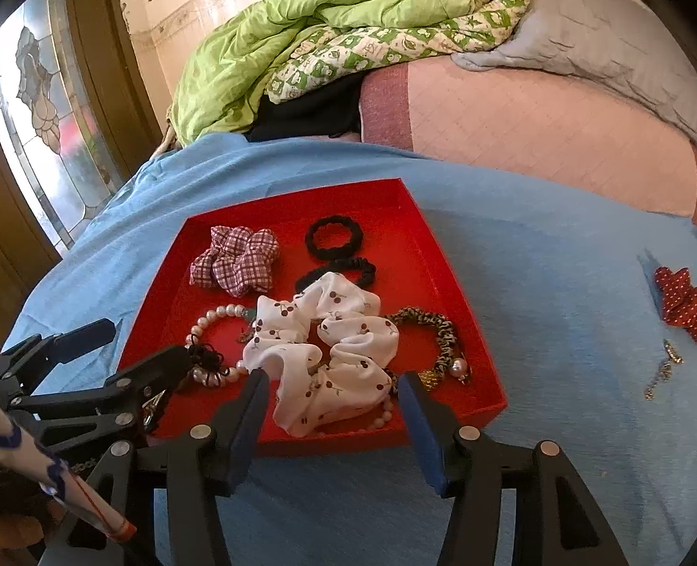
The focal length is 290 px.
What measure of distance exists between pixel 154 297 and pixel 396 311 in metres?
0.199

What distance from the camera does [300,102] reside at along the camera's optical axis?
48.5 centimetres

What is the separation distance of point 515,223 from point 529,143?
21.7 cm

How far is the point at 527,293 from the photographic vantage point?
0.199 m

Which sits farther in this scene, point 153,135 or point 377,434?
point 153,135

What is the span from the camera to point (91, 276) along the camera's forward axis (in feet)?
0.939

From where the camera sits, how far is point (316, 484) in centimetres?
12.4

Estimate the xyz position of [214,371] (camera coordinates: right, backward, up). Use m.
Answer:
(-0.088, -0.168, -0.057)

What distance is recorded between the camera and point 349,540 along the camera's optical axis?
0.325 ft

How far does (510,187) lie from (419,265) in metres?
0.220

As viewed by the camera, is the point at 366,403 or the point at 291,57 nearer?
the point at 366,403

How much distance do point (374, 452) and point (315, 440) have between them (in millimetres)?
42

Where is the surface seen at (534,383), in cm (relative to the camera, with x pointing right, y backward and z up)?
(11.9, -14.7, -6.1)

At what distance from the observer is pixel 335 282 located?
6.64 inches

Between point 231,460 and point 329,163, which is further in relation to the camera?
point 329,163

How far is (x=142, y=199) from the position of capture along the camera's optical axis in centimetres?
41.6

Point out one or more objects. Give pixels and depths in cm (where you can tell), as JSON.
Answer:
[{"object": "stained-glass window", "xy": [43, 114]}, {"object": "blue cloth", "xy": [548, 283], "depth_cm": 20.2}, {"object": "leopard bracelet", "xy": [445, 340]}, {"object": "plaid scrunchie", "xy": [235, 264], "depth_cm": 21.6}, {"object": "small metal earring", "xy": [663, 369]}, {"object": "red tray", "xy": [437, 269], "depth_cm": 20.3}]

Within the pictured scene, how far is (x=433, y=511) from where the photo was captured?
0.106 meters
